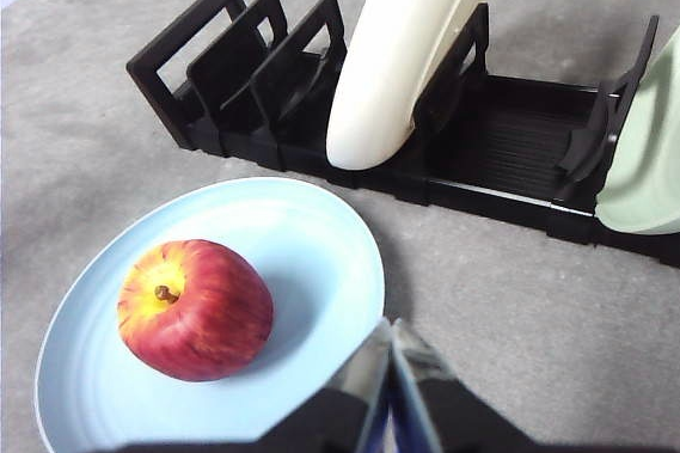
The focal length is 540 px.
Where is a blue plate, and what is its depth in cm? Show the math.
Position in the image: (99, 399)
Edges: (45, 337), (383, 290)
Size in pixels = sqrt((383 - 45)^2 + (337 - 290)^2) = 341 px
True size ≈ 19.6 cm
Distance from the camera = focal length * true size / size in pixels = 540 * 19.6 / 341 = 31.0 cm
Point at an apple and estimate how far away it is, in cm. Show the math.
Position in the image: (195, 306)
Edges: (126, 276), (263, 344)
Size in pixels = sqrt((263 - 126)^2 + (344 - 276)^2) = 153 px
True size ≈ 7.5 cm
Distance from the camera = focal length * true size / size in pixels = 540 * 7.5 / 153 = 26.5 cm
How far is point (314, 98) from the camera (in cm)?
41.6
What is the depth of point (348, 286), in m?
0.31
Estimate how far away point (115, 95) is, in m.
0.51
